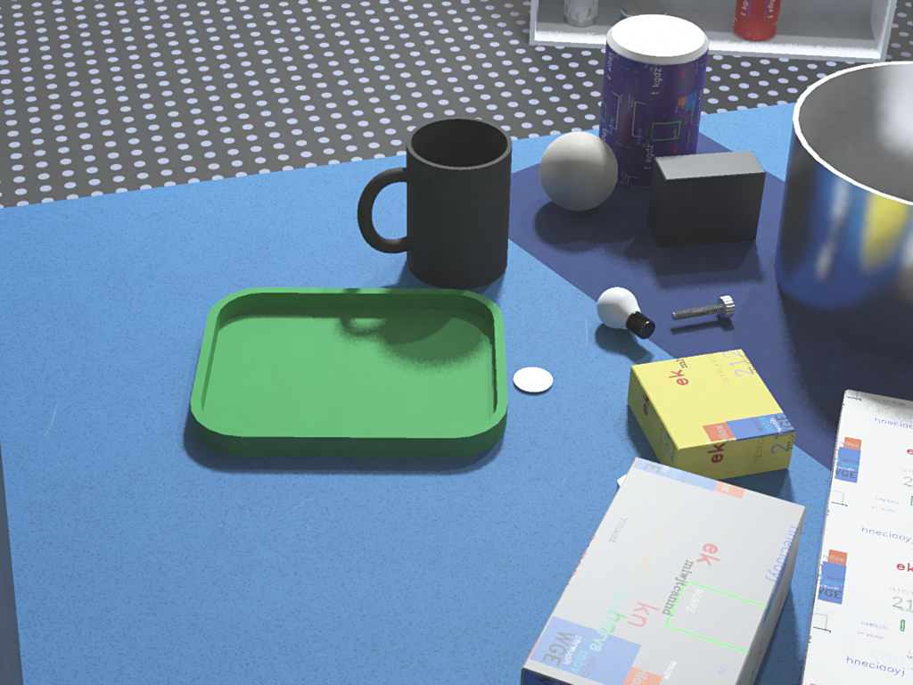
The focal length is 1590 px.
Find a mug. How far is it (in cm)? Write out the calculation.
Pixel: (449, 202)
Edge pixels: (430, 284), (437, 118)
Apparent size = sqrt((437 - 430)**2 + (284 - 118)**2) = 166 px
True size ~ 11.2 cm
Distance = focal length * true size / apparent size = 1590 * 11.2 / 166 = 107.3 cm
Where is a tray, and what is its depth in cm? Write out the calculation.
Pixel: (351, 373)
Edge pixels: (196, 371), (506, 373)
Apparent size = sqrt((506 - 196)**2 + (373 - 371)**2) = 310 px
True size ~ 19.0 cm
Distance = focal length * true size / apparent size = 1590 * 19.0 / 310 = 97.5 cm
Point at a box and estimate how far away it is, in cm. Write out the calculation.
Pixel: (711, 416)
Edge pixels: (641, 427), (778, 407)
Apparent size = sqrt((778 - 641)**2 + (427 - 407)**2) = 138 px
True size ~ 8.2 cm
Distance = focal length * true size / apparent size = 1590 * 8.2 / 138 = 94.5 cm
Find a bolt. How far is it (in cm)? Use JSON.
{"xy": [720, 308], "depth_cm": 104.7}
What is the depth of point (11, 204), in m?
2.45
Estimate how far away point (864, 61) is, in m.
2.88
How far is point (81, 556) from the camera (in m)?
0.87
